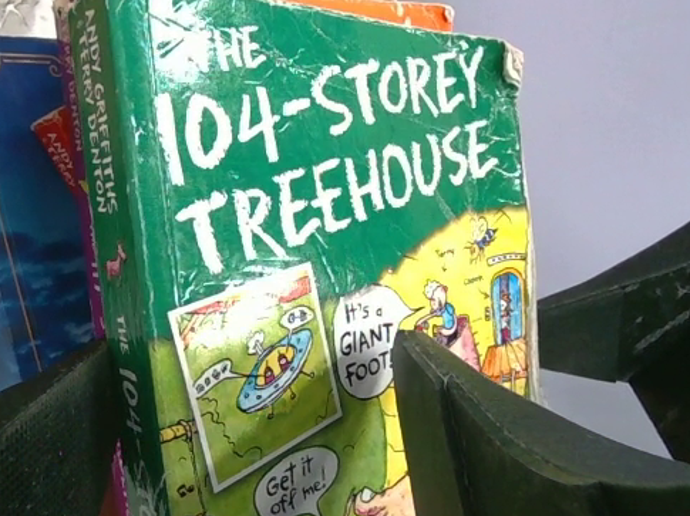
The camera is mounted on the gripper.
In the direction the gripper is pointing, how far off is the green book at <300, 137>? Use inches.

1.1 in

